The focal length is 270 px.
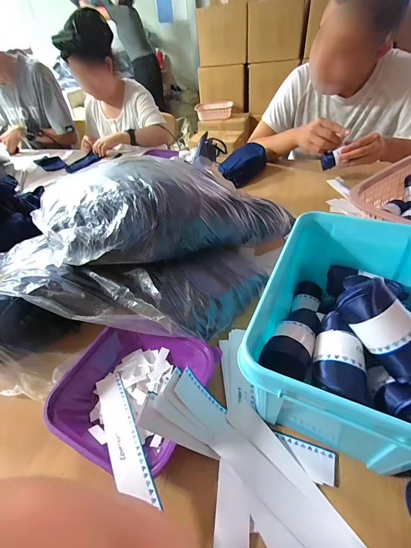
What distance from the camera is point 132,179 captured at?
0.418 metres

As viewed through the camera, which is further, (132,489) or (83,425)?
(83,425)

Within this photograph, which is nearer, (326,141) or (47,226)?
(47,226)

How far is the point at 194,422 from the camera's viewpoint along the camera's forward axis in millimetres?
316

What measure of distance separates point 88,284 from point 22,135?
51.80 inches

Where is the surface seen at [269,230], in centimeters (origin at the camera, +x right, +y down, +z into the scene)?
(12.2, -8.2, 51.0)

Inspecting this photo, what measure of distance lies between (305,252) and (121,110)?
121.5 centimetres

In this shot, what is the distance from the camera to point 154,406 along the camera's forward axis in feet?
0.958

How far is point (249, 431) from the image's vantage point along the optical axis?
13.08 inches

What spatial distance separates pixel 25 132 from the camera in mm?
1291

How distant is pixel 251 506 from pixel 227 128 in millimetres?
2569

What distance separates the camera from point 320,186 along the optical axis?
0.793 meters

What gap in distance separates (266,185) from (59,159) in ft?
2.957

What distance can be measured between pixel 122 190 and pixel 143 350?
252 mm

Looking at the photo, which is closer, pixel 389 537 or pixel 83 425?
pixel 389 537

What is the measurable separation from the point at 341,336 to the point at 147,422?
223mm

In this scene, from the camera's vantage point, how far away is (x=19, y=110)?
124.0cm

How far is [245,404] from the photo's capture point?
357 mm

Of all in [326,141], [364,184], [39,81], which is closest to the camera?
[364,184]

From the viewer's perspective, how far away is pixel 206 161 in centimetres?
53.2

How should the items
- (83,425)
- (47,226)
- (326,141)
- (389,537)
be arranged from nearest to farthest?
(389,537), (83,425), (47,226), (326,141)

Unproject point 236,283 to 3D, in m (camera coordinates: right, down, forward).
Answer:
(0.049, 0.015, 0.424)

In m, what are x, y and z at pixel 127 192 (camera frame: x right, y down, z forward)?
(-0.116, -0.120, 0.397)
